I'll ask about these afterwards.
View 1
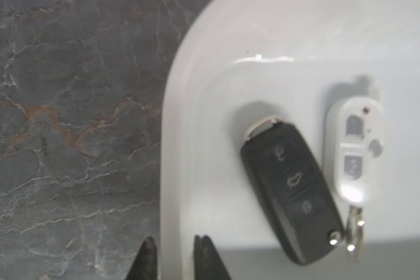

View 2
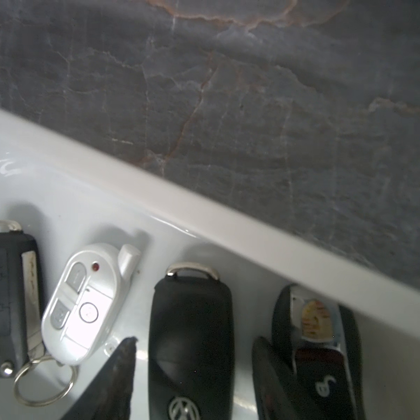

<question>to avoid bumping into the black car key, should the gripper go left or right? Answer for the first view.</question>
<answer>left</answer>
